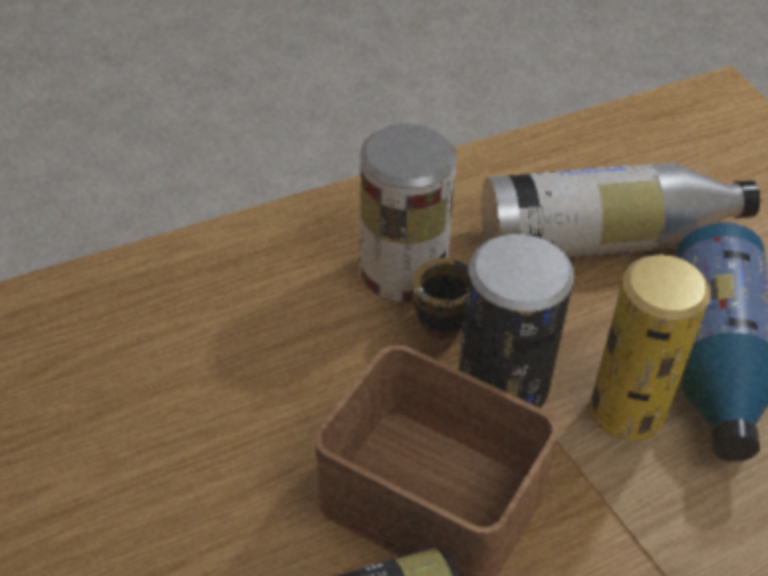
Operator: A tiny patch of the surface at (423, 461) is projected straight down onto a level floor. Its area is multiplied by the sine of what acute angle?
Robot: Around 90°.
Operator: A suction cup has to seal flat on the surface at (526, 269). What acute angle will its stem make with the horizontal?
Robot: Around 90°.
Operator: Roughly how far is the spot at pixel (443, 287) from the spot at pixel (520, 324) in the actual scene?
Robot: Around 6in.
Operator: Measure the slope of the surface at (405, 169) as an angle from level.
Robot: Around 2°.
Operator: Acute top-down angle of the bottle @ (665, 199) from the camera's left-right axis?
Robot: Around 8°.
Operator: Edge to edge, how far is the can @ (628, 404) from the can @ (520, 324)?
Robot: Around 1in.
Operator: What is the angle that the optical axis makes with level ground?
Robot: Around 47°.
